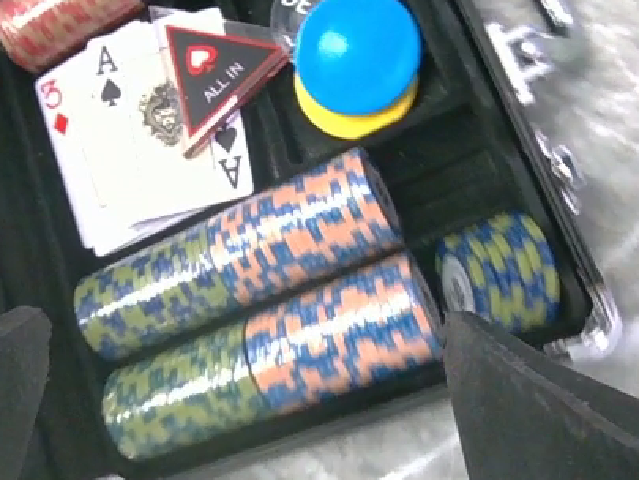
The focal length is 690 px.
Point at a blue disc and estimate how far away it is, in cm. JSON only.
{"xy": [360, 40], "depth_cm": 27.0}
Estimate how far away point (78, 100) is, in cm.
31.7
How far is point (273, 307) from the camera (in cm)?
26.6
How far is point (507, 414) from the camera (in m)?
0.110
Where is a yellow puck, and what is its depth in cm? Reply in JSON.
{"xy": [346, 127], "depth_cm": 28.0}
